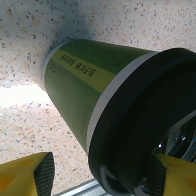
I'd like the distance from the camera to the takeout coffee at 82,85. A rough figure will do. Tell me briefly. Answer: Maybe 4 inches.
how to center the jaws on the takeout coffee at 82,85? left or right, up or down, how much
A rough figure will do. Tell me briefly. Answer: 0 inches to the left and 1 inch up should do it.
